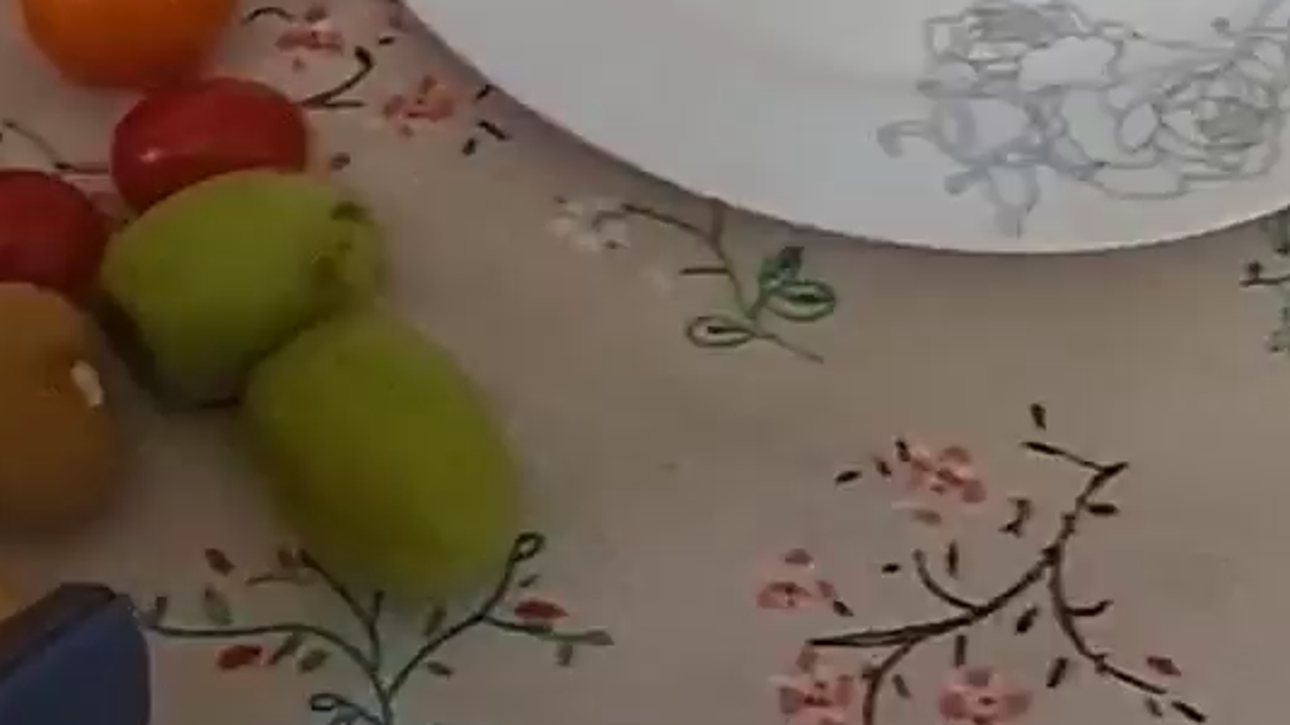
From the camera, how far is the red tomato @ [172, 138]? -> 23.3cm from the camera.
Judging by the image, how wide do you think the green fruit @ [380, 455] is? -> 2.7cm wide.
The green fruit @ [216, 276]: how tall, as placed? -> Its top is 2.4cm up.
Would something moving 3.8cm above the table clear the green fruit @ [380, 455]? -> Yep
